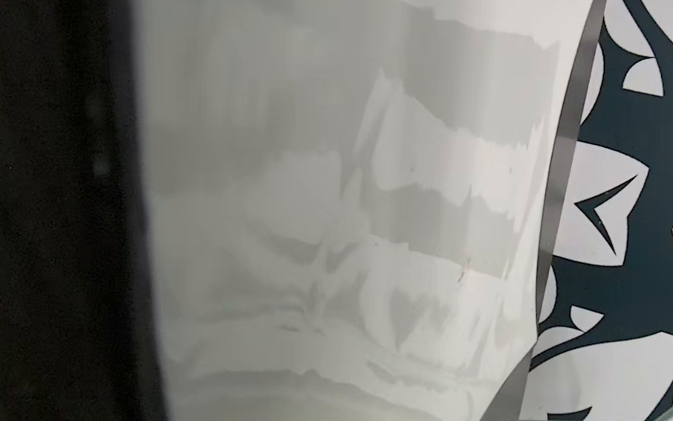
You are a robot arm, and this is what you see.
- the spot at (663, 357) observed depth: 0.470 m
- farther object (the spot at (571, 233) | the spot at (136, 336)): The spot at (571, 233)
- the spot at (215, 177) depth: 0.083 m
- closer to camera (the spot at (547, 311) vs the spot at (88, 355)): The spot at (88, 355)
